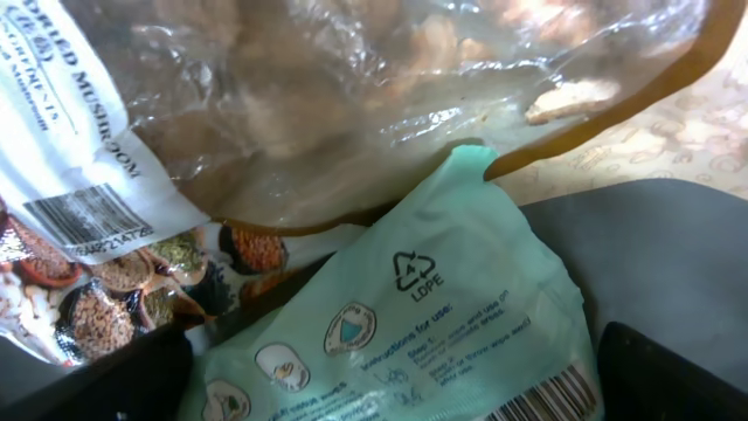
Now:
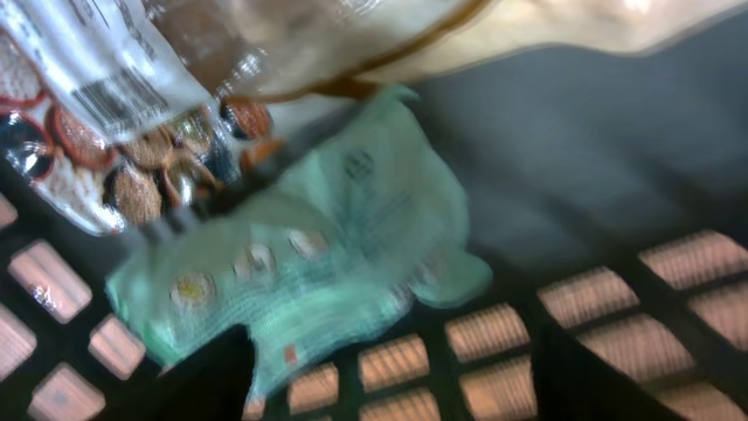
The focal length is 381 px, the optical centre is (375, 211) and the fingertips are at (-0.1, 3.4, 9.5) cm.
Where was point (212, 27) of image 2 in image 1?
[215, 145]
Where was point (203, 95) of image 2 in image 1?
[199, 219]
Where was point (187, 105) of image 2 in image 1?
[177, 230]
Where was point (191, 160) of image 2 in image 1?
[176, 290]
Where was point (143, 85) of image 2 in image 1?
[117, 206]
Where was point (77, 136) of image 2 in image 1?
[32, 250]
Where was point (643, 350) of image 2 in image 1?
out of view
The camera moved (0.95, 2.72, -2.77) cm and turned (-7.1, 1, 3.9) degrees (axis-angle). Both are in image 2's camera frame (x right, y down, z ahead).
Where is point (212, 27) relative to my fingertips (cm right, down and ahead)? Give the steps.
In image 1: (215, 145)
Lens distortion: small
Corrected for the turn = (215, 145) rotated by (7.1, -1, -3.9) degrees = (197, 106)
Parallax in y = 106 − 27 = 79 px
Pixels from centre = 106 − 211 = -105 px
Depth = (focal length × move down − pixels from centre × move ahead) / parallax = (381 × 2.72 − (-105) × (-2.77)) / 79 = (1036.32 − 290.85) / 79 = 745.47 / 79 = 9.4 cm
Right of the camera = (x − centre x) × depth / focal length = (212 − 375) × 9.4 / 381 = -4.0 cm
Down from the camera = (y − centre y) × depth / focal length = (27 − 211) × 9.4 / 381 = -4.5 cm
From the fingertips = (right, down, depth) − fingertips = (-4.0, -4.5, 9.4) − (-0.1, 3.4, 9.5) = (-3.9, -7.9, -0.1) cm
Would the fingertips close on that exact spot? no
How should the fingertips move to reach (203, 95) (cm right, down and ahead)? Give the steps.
In image 1: (199, 219)
Lens distortion: small
Corrected for the turn = (199, 219) rotated by (7.1, -1, -3.9) degrees = (190, 184)
Parallax in y = 184 − 95 = 89 px
Pixels from centre = 184 − 211 = -27 px
Depth = (focal length × move down − pixels from centre × move ahead) / parallax = (381 × 2.72 − (-27) × (-2.77)) / 89 = (1036.32 − 74.79) / 89 = 961.53 / 89 = 10.8 cm
Right of the camera = (x − centre x) × depth / focal length = (203 − 375) × 10.8 / 381 = -4.9 cm
Down from the camera = (y − centre y) × depth / focal length = (95 − 211) × 10.8 / 381 = -3.3 cm
From the fingertips = (right, down, depth) − fingertips = (-4.9, -3.3, 10.8) − (-0.1, 3.4, 9.5) = (-4.8, -6.7, 1.3) cm
Would the fingertips close on that exact spot? no
